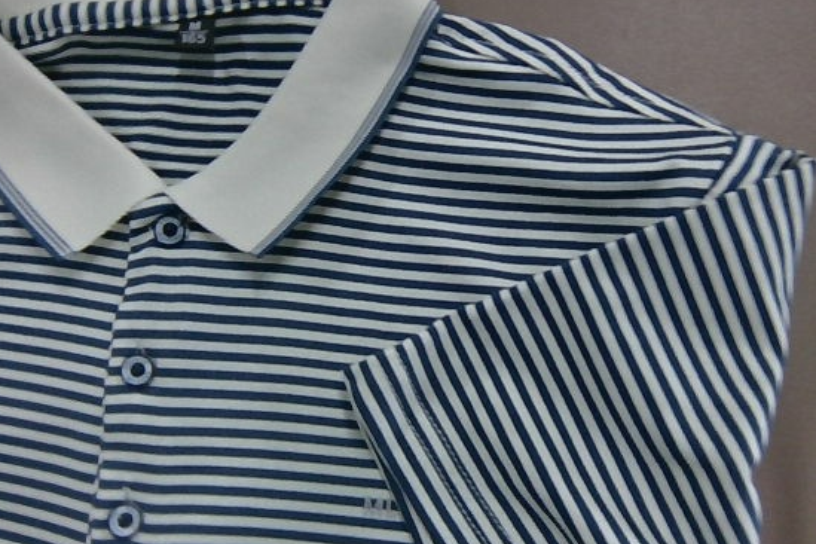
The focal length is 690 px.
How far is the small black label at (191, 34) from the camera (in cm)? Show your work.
True size ≈ 1.4 cm
Opposite edges: (177, 34), (214, 34)
Size in the image = 214 - 177 = 37 px
Distance from the camera = focal length * true size / size in the image = 690 * 1.4 / 37 = 26.1 cm
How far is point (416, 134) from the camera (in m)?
0.245
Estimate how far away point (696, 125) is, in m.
0.232
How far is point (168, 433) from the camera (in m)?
0.231
